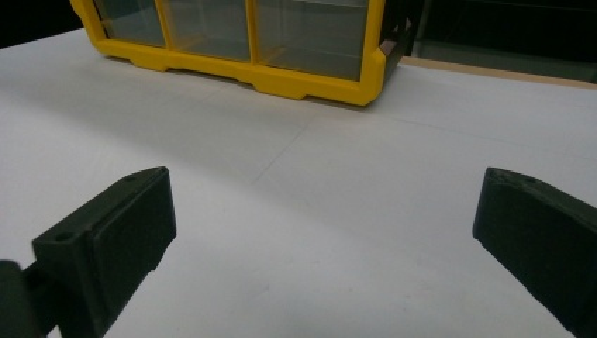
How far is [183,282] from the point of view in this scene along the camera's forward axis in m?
0.16

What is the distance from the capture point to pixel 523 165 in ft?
0.76

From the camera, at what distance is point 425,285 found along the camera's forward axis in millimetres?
156

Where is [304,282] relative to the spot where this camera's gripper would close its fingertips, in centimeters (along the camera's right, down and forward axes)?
(-0.5, 5.2, 4.5)

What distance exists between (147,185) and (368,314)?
0.12 metres

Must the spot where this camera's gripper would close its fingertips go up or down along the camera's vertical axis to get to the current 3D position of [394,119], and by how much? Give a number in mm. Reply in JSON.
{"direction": "up", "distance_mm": 53}

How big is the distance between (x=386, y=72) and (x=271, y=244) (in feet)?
0.68

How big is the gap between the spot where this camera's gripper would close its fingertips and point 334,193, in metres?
0.10

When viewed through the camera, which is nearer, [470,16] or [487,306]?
[487,306]

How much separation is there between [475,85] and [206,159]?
0.30 metres

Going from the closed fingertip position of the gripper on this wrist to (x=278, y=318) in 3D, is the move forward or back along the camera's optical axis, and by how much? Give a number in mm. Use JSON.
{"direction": "forward", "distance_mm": 31}

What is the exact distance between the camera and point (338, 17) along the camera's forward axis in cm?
26.3

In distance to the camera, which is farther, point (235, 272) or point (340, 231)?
point (340, 231)

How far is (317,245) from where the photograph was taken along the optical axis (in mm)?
176

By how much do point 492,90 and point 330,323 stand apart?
313 millimetres

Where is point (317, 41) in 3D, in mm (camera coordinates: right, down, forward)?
(18, -119, 285)

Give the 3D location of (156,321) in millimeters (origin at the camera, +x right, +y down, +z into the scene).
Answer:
(-66, 72, 142)

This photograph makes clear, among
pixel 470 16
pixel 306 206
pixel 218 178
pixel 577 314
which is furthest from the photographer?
pixel 470 16

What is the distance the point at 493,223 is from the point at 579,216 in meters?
0.02

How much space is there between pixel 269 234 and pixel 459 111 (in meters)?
0.23

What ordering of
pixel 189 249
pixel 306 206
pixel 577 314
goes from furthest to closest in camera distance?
pixel 306 206
pixel 189 249
pixel 577 314

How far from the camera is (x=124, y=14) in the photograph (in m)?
0.38

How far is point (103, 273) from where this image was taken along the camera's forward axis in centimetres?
6.0

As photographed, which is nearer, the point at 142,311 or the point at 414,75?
the point at 142,311

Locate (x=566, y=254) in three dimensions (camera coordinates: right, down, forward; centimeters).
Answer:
(5.9, 1.9, 6.6)

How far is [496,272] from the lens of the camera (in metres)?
0.16

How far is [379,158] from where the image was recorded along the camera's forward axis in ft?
0.79
